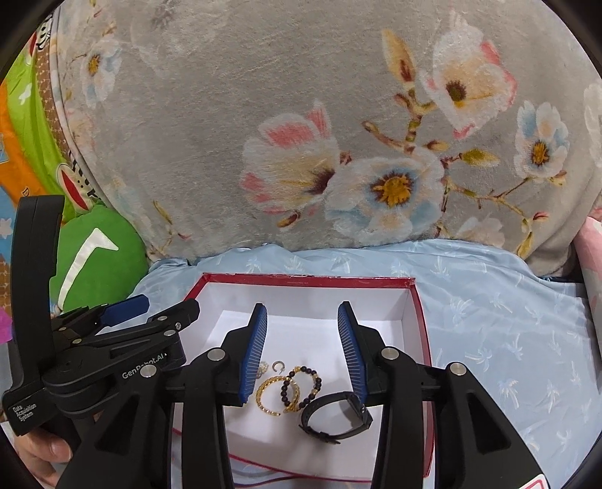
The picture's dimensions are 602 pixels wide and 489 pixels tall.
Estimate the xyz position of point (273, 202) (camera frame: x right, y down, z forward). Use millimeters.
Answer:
(-51, -91, 408)

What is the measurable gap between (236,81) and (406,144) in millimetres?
260

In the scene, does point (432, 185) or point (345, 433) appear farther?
point (432, 185)

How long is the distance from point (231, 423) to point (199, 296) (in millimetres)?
204

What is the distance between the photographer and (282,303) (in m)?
0.36

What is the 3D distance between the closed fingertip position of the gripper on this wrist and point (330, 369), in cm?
20.8

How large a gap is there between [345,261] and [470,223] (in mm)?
265

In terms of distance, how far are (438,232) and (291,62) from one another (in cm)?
40.0

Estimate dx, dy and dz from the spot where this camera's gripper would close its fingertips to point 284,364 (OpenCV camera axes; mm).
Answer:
(-27, 124, 180)

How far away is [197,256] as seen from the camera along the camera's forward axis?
548 mm

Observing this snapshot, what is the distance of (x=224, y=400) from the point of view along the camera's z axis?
65mm

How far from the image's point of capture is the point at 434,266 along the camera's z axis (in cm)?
36.7

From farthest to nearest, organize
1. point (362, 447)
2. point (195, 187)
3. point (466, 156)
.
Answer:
point (195, 187) → point (466, 156) → point (362, 447)

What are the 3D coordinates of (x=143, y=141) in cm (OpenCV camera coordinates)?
(-30.5, -21.4, 33.3)

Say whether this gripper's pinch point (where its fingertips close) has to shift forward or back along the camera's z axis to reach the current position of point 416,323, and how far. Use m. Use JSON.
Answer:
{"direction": "forward", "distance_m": 0.122}

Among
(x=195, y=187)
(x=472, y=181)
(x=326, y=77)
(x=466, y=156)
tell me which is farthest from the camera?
(x=195, y=187)

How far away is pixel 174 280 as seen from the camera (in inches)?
18.92

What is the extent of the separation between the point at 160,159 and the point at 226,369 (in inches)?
17.17

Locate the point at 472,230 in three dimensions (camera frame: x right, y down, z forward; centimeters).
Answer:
(33.9, -4.5, 37.5)

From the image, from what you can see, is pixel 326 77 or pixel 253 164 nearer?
pixel 326 77

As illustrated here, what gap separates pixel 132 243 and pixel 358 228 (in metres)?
0.59

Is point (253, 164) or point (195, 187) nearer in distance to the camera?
point (253, 164)

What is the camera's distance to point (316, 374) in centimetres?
28.4

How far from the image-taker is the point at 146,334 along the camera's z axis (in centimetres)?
10.1

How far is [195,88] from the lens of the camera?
0.26 metres

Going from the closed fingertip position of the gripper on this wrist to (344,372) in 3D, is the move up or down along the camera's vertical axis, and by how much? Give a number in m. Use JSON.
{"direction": "down", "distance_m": 0.126}

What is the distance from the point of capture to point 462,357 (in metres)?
0.26
